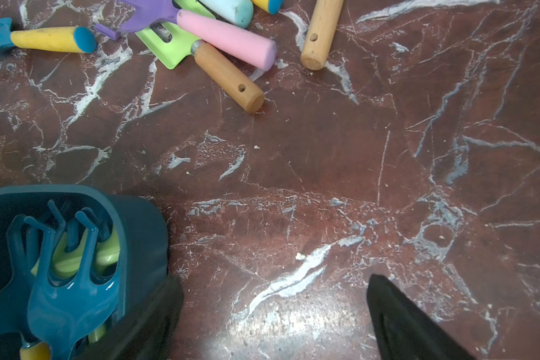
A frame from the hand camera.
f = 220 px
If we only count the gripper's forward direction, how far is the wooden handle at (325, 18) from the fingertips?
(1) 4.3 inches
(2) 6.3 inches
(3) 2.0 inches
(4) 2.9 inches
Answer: (2)
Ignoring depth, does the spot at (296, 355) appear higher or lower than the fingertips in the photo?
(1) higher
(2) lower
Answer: (2)
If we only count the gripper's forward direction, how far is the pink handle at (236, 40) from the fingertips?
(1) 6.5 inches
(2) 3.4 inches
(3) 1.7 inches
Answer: (1)
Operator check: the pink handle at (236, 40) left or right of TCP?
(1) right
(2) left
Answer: (2)
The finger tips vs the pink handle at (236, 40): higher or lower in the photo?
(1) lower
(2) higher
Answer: (1)
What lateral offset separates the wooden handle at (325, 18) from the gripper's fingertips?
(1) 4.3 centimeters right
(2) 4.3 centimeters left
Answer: (1)
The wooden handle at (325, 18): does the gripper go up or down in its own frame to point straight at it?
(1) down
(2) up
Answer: (2)
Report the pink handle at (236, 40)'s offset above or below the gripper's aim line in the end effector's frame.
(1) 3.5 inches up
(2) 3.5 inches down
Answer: (1)
